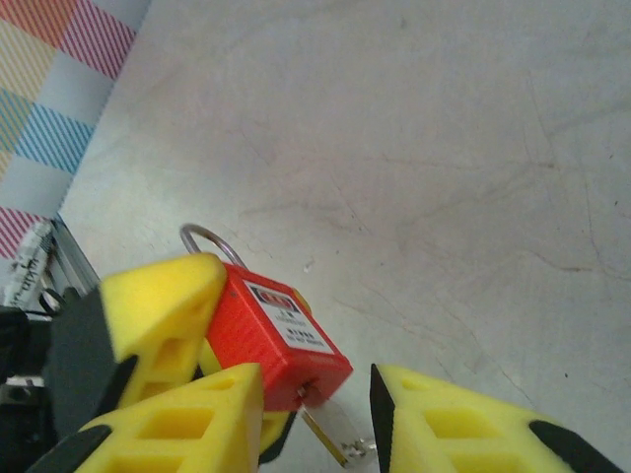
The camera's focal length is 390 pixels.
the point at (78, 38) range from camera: 0.588m
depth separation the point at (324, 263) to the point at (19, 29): 0.271m
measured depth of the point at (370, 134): 0.272m
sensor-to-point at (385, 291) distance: 0.236m
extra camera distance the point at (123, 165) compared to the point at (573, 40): 0.309m
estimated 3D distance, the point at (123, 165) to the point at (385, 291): 0.424m
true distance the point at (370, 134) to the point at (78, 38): 0.559m
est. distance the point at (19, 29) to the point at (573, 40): 0.671m
